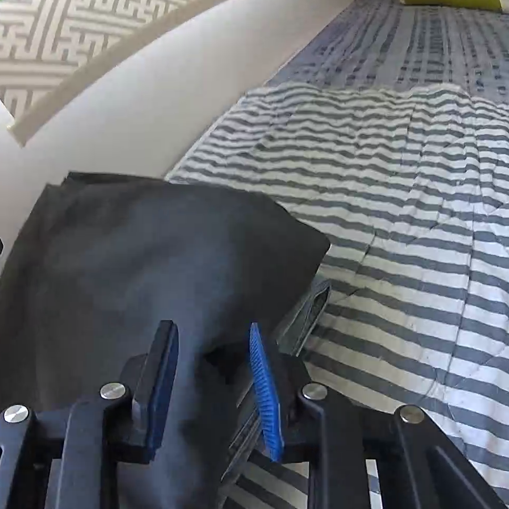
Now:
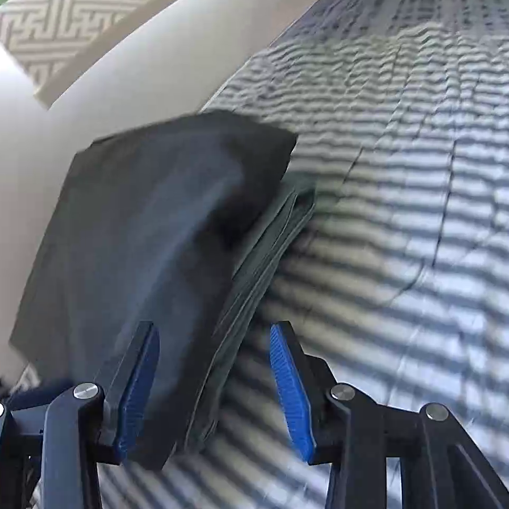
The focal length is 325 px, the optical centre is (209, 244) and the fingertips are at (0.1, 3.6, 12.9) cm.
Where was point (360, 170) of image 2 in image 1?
[374, 259]
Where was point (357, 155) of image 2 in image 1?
[372, 240]
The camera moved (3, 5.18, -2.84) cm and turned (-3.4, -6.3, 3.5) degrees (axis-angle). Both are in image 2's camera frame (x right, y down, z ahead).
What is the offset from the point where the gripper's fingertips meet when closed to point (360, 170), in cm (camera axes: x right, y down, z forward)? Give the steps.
Same point in image 1: (374, 259)
Lens distortion: large, but it has little effect on this depth
With the camera's turn undone = (374, 259) rotated by (3.4, 6.3, -3.5) degrees = (422, 228)
Shift in x = 422 − 360 = 62 px
Pixels from centre = 422 − 209 = 213 px
Depth = (focal length × move right − pixels from centre × move ahead) / shift = (325 × 3 − 213 × (-2.84)) / 62 = (975 − (-604.92)) / 62 = 1579.92 / 62 = 25.5 cm
Right of the camera ≈ 13.0 cm
Down from the camera ≈ -6.4 cm
From the fingertips = (right, down, depth) − fingertips = (13.0, -6.4, 25.5) − (0.1, 3.6, 12.9) = (12.9, -10.0, 12.6) cm
Between the fingers? no
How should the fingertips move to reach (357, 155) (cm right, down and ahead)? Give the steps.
Same point in image 1: (372, 240)
Lens distortion: large, but it has little effect on this depth
With the camera's turn undone = (372, 240) rotated by (3.4, 6.3, -3.5) degrees = (419, 208)
Shift in x = 419 − 357 = 62 px
Pixels from centre = 419 − 209 = 210 px
Depth = (focal length × move right − pixels from centre × move ahead) / shift = (325 × 3 − 210 × (-2.84)) / 62 = (975 − (-596.4)) / 62 = 1571.4 / 62 = 25.3 cm
Right of the camera ≈ 12.8 cm
Down from the camera ≈ -7.7 cm
From the fingertips = (right, down, depth) − fingertips = (12.8, -7.7, 25.3) − (0.1, 3.6, 12.9) = (12.7, -11.3, 12.4) cm
Between the fingers? no
